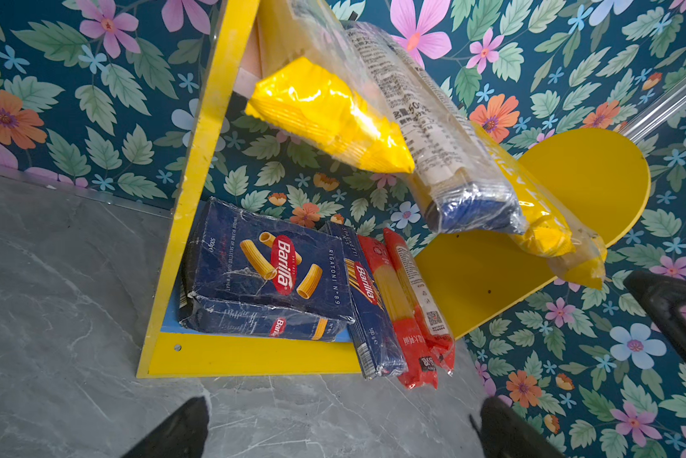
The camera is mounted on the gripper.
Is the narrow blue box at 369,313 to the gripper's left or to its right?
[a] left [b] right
b
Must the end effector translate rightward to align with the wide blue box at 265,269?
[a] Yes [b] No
b
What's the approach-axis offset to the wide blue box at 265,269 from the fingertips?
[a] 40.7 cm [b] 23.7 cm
b
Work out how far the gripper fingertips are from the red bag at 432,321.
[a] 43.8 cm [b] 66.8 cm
a
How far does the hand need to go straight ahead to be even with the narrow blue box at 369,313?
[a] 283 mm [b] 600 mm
a
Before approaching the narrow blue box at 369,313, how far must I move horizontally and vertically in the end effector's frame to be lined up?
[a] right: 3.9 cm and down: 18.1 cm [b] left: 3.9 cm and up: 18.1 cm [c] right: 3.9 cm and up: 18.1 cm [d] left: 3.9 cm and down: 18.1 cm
a
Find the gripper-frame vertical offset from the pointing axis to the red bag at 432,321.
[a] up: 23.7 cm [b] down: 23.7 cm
b
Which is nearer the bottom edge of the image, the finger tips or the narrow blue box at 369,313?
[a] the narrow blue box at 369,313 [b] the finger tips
b
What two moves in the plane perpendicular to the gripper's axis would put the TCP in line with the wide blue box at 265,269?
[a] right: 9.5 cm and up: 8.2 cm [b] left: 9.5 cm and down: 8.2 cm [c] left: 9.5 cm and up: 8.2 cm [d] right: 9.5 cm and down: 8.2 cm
b
